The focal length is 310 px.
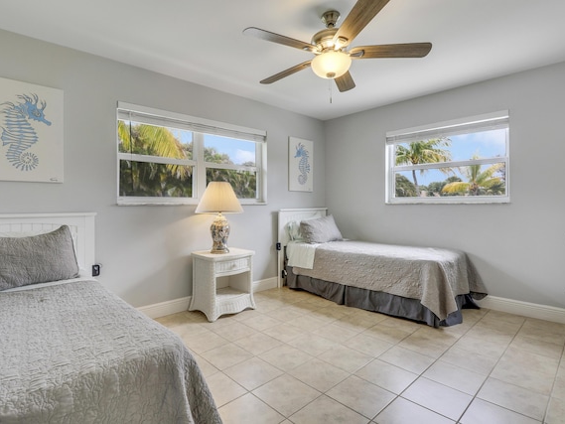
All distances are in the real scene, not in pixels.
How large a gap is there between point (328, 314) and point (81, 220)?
238cm

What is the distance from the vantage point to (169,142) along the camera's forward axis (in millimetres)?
3049

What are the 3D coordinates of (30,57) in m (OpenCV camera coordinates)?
(-1.90, -1.16, 2.22)

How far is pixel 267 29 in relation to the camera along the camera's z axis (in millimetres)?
2243

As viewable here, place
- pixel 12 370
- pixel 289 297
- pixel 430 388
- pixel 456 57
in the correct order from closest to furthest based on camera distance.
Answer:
pixel 12 370 → pixel 430 388 → pixel 456 57 → pixel 289 297

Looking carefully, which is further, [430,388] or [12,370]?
[430,388]

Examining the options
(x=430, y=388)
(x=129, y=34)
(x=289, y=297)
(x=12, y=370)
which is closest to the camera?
(x=12, y=370)

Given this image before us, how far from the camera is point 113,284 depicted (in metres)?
2.63

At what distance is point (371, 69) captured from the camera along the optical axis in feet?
9.48

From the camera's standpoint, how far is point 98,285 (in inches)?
71.4

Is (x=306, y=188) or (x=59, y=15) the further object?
(x=306, y=188)

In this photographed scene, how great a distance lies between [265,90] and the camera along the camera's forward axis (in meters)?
3.42

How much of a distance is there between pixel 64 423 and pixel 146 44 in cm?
253

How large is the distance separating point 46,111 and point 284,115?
263 centimetres

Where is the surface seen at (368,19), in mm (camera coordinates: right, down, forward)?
(455, -1021, 1650)

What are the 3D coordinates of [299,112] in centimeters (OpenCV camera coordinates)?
(23, -137, 426)

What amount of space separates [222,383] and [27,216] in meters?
1.84

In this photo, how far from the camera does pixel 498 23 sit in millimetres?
2219

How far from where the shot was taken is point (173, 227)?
3012mm

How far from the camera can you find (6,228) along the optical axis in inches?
82.6

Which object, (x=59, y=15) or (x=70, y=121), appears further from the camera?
(x=70, y=121)

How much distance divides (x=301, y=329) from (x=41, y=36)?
3.09 m

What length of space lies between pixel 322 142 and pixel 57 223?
11.5 ft
